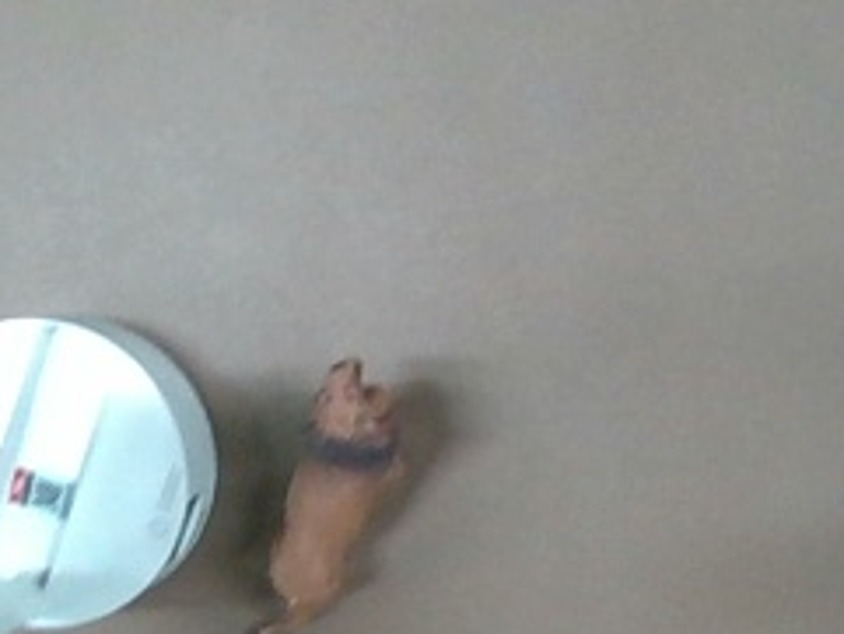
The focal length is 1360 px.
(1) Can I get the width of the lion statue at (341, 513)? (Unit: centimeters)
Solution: 3.2 centimeters
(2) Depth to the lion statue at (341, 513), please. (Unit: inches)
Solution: 18.6 inches
